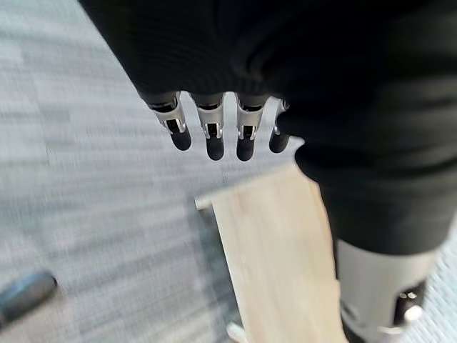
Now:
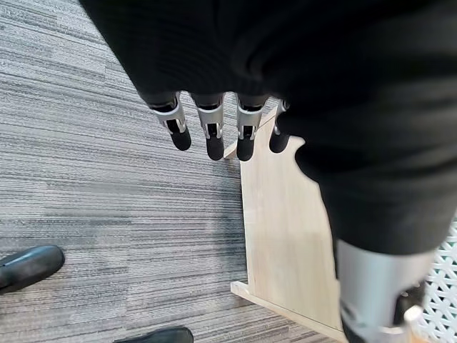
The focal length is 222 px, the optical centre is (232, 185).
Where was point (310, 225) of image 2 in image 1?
[295, 299]
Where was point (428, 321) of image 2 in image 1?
out of view
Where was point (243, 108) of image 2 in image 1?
on the gripper
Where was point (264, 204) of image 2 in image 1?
[247, 267]
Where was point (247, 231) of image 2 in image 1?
[234, 286]
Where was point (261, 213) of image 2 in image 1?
[246, 274]
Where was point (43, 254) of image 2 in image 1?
out of view
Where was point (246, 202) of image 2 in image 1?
[228, 259]
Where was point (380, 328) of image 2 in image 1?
on the gripper
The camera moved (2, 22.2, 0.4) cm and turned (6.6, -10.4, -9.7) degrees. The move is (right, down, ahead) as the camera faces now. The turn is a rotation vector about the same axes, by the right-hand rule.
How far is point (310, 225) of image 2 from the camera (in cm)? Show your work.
In image 1: (295, 299)
Lens distortion: small
With the camera's turn undone = (295, 299) rotated by (-6.6, 10.4, 9.7) degrees = (322, 357)
Shift in y = 357 - 225 = 132 px
Pixels from centre = 357 - 185 = 172 px
Depth = (focal length * move down - pixels from centre * move ahead) / shift = (222 * 22.2 - 172 * 0.4) / 132 = (4928.4 - 68.8) / 132 = 4859.6 / 132 = 36.8 cm
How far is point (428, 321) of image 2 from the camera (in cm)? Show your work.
In image 1: out of view, so can't triangulate
Estimated depth ≈ 23.0 cm
